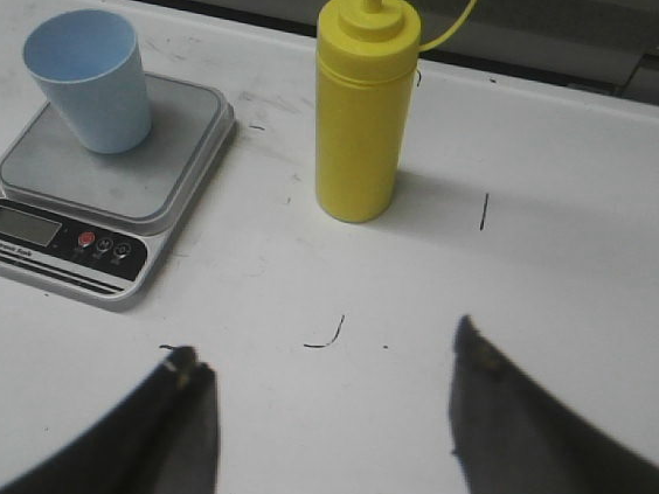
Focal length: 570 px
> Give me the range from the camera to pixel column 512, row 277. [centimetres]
43.5 cm
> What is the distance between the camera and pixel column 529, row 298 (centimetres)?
42.5 cm
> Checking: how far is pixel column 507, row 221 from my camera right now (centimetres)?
46.2 cm
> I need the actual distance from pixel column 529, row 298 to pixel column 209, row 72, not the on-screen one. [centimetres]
35.2 cm
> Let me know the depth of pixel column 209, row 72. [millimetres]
545 mm
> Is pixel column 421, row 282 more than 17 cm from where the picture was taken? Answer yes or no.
yes
